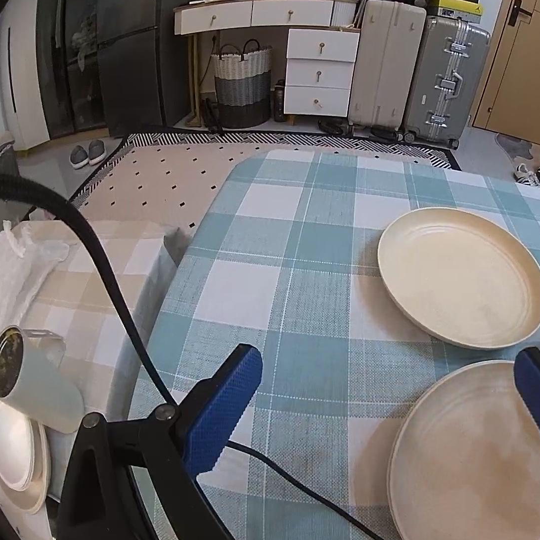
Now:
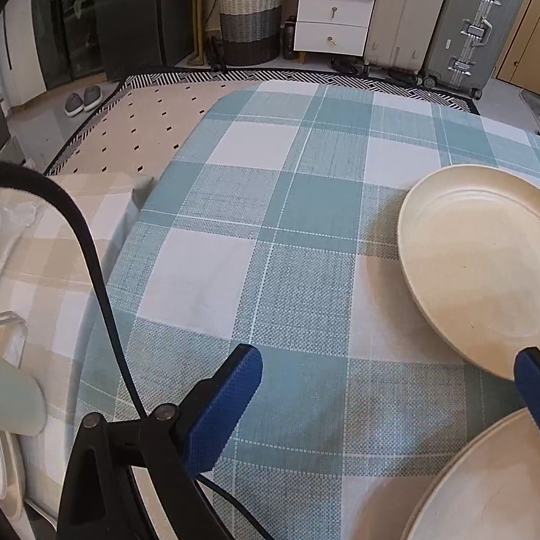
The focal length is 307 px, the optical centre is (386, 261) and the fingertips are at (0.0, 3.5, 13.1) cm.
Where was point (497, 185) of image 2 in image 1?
[454, 220]
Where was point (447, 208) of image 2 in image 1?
[415, 239]
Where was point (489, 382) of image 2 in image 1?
[451, 350]
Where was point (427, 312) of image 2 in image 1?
[403, 307]
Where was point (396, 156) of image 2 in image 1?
[376, 205]
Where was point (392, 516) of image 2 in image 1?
[385, 443]
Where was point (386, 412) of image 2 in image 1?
[377, 373]
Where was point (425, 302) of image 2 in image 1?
[401, 301]
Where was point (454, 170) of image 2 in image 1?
[420, 212]
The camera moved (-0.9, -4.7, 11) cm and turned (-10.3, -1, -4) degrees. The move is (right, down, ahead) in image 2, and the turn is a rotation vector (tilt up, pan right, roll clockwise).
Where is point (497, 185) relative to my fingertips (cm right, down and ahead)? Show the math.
Same point in image 1: (454, 220)
Lens distortion: too large to triangulate
Estimated depth ≈ 32.8 cm
Right of the camera ≈ 12.7 cm
Down from the camera ≈ -8.7 cm
Offset = (right, down, depth) − fingertips = (12.7, -8.7, 32.8) − (0.0, 3.5, 13.1) = (12.7, -12.2, 19.7) cm
Is that point where the fingertips would close? no
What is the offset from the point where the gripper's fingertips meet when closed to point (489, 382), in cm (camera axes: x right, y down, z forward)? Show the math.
Same point in image 1: (451, 350)
Lens distortion: significant, but it mostly cancels in the depth
Without the rotation = (451, 350) rotated by (10.3, 1, 4) degrees = (450, 297)
Disparity in y = 297 − 382 = -85 px
Pixels from centre = 297 − 261 = 36 px
Depth = (focal length × move down − pixels from centre × move ahead) ÷ disparity = (307 × (-4.7) − 36 × 11) ÷ (-85) = (-1442.9 − 396) ÷ (-85) = -1838.9 ÷ (-85) = 21.6 cm
Right of the camera ≈ 8.0 cm
Down from the camera ≈ 9.4 cm
Offset = (right, down, depth) − fingertips = (8.0, 9.4, 21.6) − (0.0, 3.5, 13.1) = (8.0, 5.9, 8.5) cm
Is that point where the fingertips would close? no
